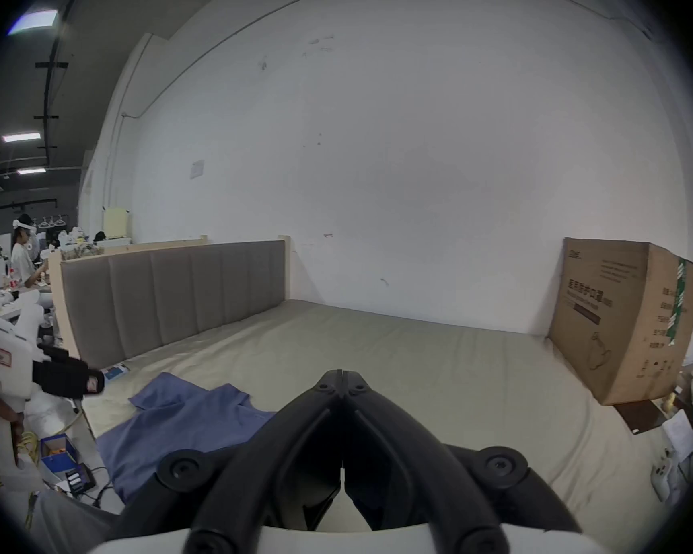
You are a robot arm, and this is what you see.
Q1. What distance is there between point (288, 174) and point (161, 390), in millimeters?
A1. About 1292 mm

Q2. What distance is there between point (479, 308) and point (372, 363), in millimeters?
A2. About 664 mm

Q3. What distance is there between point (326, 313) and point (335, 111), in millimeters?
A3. About 1155 mm

